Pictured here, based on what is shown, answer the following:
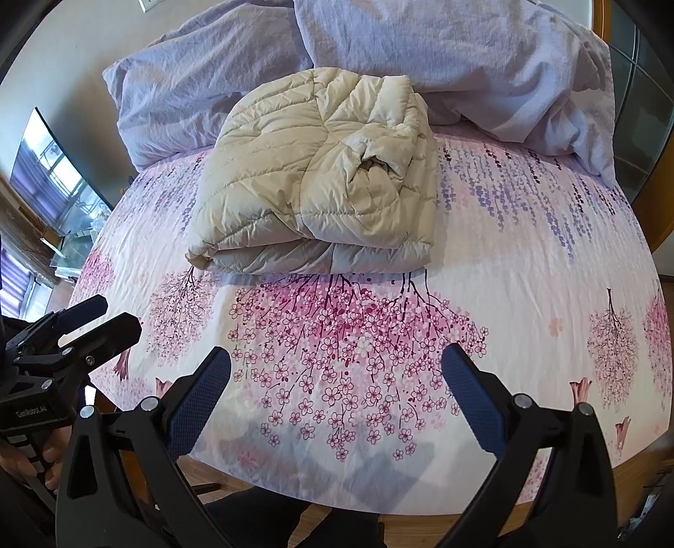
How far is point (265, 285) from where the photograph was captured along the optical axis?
282mm

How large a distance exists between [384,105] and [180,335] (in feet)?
1.189

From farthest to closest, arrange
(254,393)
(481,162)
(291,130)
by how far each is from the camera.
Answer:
(481,162) > (291,130) > (254,393)

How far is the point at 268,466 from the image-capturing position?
0.186m

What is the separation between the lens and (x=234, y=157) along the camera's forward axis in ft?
0.811

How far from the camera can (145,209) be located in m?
0.419

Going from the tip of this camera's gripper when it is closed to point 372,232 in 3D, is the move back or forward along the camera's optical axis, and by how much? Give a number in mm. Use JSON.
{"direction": "forward", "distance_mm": 76}

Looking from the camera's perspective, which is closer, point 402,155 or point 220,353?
point 220,353

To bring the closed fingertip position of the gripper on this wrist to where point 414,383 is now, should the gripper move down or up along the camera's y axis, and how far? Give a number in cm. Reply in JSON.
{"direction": "down", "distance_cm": 5.9}

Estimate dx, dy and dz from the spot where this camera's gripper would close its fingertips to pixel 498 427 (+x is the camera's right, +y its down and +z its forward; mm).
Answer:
(49, 11, -71)

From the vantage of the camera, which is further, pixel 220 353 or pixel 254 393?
pixel 254 393

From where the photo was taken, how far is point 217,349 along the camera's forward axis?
0.336 feet

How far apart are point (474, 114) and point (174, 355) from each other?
55.6cm

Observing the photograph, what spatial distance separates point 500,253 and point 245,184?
27.4cm

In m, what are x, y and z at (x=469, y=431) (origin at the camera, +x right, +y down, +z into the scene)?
(0.116, 0.137, 0.175)

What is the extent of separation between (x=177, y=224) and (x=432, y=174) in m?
0.386

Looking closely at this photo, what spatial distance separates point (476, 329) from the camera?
21.9 centimetres

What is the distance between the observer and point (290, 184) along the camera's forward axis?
8.30 inches

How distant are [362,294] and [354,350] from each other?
0.058 m

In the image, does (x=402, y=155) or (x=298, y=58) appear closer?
(x=402, y=155)

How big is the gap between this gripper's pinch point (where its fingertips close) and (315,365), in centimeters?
11.5

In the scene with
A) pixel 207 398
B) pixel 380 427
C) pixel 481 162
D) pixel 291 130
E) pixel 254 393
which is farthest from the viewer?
pixel 481 162

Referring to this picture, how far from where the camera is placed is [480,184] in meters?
0.305

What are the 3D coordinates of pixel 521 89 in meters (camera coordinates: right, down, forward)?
(0.280, -0.279, 0.238)

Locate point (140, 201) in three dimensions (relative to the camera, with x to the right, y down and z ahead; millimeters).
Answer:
(-436, -163, 444)

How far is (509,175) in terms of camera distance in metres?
0.306

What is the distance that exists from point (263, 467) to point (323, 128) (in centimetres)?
36.5
